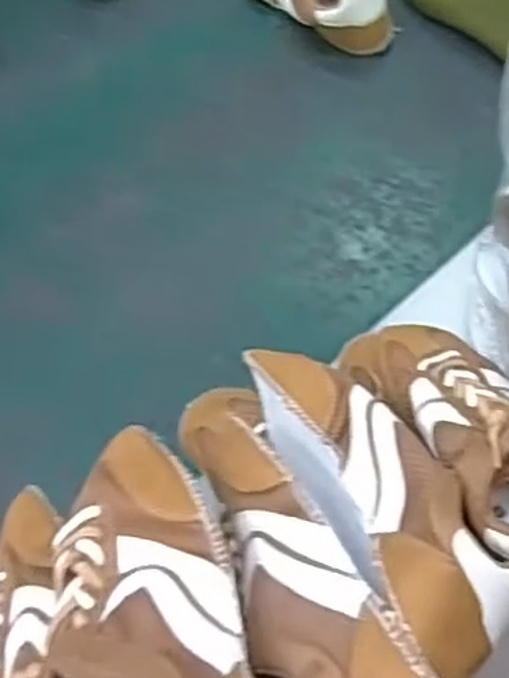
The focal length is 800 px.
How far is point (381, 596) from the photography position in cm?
39.8

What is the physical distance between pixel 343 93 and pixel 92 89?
0.277 metres

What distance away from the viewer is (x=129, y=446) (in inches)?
18.01

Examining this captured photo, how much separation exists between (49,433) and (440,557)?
0.380 meters

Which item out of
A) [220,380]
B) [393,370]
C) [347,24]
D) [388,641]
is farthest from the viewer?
[347,24]

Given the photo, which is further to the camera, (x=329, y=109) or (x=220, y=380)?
(x=329, y=109)

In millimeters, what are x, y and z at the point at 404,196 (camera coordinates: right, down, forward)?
(143, -135, 740)

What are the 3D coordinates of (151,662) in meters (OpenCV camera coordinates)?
(-0.044, 0.142, 0.364)

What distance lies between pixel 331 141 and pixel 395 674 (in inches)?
21.98

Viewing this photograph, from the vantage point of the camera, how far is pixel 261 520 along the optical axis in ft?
1.426

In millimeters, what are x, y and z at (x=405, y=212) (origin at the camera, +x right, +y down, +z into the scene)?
(144, -119, 736)

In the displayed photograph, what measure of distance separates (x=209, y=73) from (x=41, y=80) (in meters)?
0.186

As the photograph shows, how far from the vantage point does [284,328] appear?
27.41 inches

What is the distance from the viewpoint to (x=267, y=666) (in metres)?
0.400

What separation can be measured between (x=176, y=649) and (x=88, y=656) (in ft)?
0.125

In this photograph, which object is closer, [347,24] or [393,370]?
[393,370]

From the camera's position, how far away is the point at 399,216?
72.8 cm

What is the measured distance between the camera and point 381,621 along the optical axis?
1.274ft

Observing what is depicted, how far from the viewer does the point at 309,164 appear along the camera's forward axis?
2.597ft

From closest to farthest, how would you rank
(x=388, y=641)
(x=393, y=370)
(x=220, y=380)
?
(x=388, y=641)
(x=393, y=370)
(x=220, y=380)

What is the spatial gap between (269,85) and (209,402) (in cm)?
41.6

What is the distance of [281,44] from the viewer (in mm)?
875
